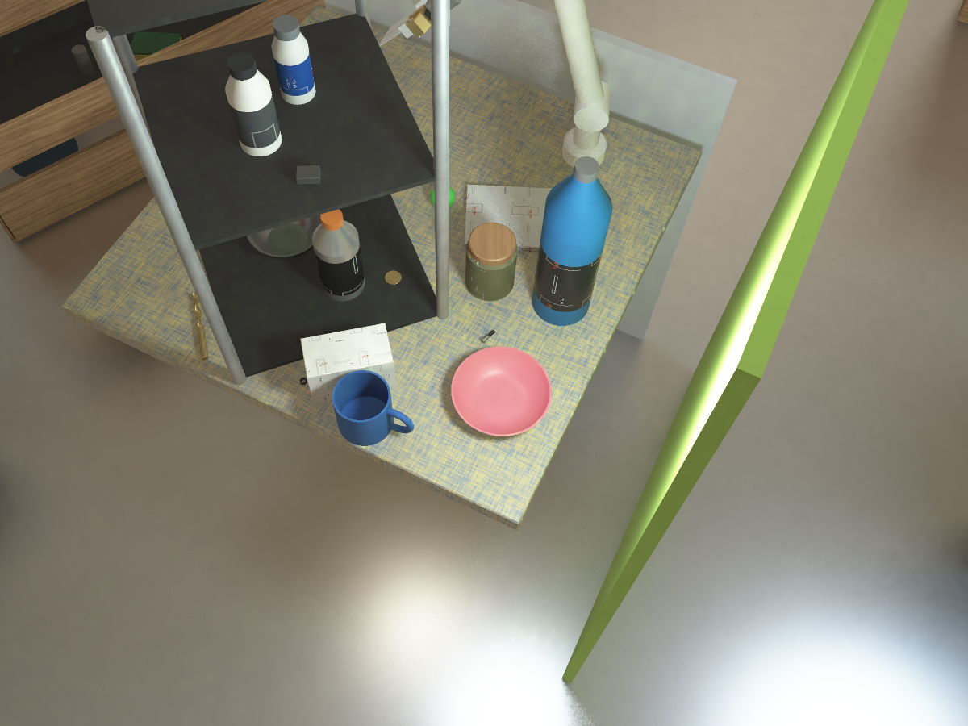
the bottle at 252,106 vs the box at 346,357 closest	bottle
the point at 193,239 vs the jar at 490,261 closest	point at 193,239
the point at 817,322 vs the point at 679,477 closest	point at 679,477
the point at 912,643 vs the point at 358,146 closest	point at 358,146
the point at 379,229 distance from the jar at 490,261 (meters)	0.23
camera depth of the point at 527,428 (meters)	1.30
